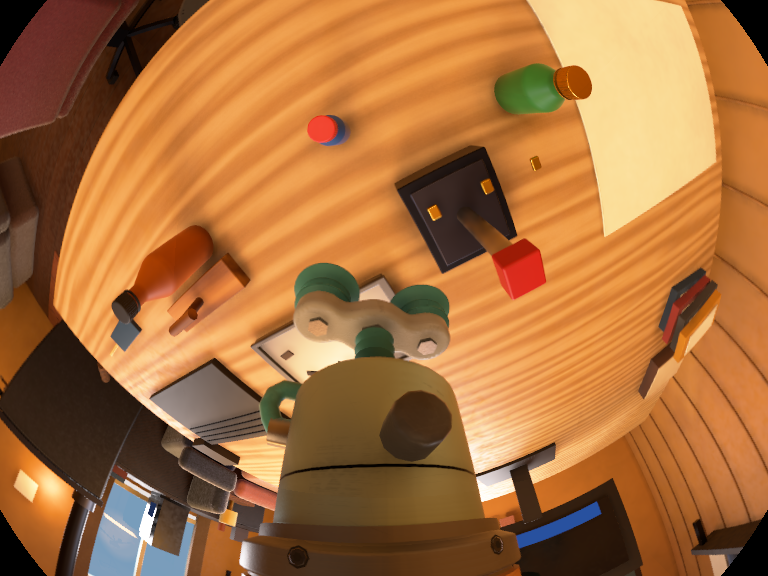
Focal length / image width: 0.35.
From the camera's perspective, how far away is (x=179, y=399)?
1.739 ft

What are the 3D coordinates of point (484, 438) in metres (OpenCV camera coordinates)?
(0.304, 0.455, 0.680)

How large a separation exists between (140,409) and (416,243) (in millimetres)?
2990

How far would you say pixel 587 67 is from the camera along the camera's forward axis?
0.204 m

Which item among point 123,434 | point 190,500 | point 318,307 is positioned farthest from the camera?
point 190,500

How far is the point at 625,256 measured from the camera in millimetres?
369

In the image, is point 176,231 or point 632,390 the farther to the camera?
point 632,390

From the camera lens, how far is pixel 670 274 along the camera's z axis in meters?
0.396

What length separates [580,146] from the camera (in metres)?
0.274

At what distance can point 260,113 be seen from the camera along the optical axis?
0.826 feet

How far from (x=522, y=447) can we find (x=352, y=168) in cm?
102.8

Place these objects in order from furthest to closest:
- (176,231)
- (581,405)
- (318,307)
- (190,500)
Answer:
1. (190,500)
2. (581,405)
3. (176,231)
4. (318,307)

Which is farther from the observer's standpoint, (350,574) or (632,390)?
(632,390)

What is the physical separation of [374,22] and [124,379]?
3.544ft

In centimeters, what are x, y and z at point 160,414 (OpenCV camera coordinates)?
(-78.3, 44.3, 62.9)

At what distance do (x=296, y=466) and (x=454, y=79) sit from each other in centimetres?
35.8

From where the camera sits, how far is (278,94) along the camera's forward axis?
0.242 metres

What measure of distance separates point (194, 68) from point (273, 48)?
0.385 feet

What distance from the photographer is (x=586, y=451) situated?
39.66 inches

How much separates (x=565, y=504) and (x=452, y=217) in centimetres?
117.1

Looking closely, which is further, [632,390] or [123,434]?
[123,434]

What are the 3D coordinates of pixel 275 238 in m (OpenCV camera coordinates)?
(-0.148, -0.068, 0.340)

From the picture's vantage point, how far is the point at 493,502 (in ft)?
7.427
